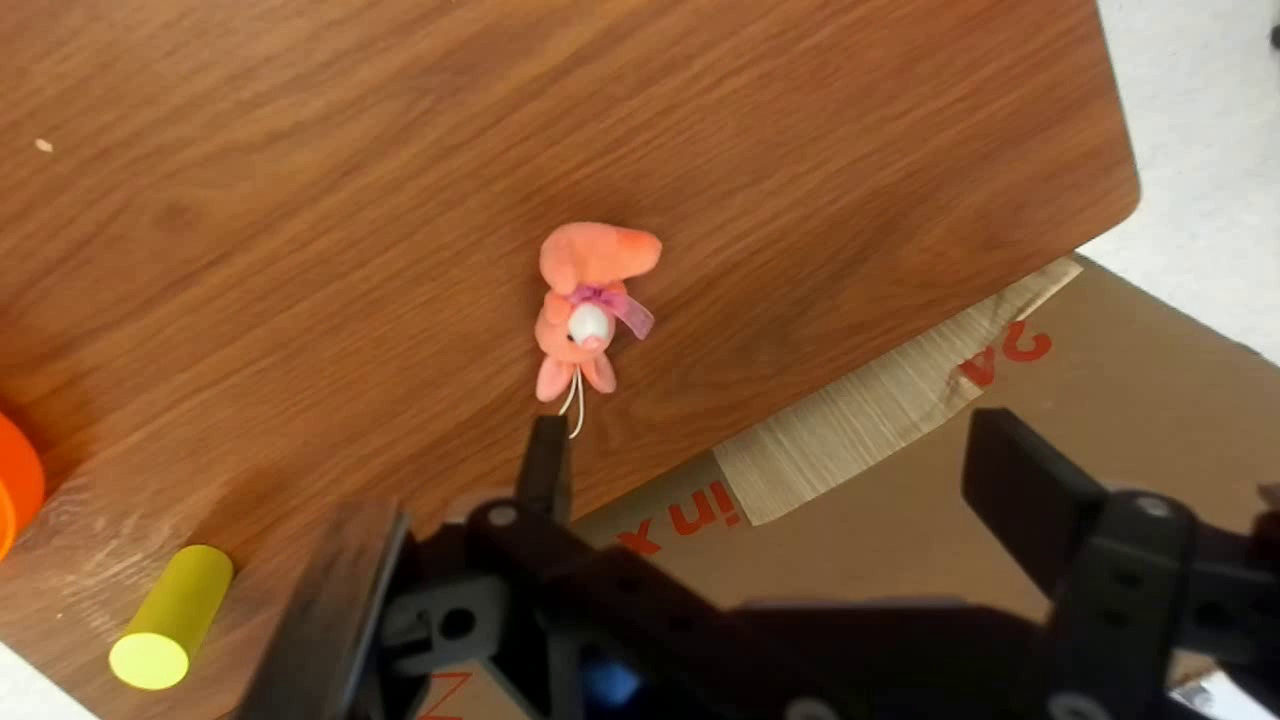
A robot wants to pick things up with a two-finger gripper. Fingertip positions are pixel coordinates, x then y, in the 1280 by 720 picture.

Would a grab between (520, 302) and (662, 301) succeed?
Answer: Yes

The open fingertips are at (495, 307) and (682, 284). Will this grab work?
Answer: Yes

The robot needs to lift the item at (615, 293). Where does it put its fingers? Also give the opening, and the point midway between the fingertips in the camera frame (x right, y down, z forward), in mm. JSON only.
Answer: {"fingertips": [[512, 305], [670, 315]], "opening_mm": 72, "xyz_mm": [-23, -24, 333]}

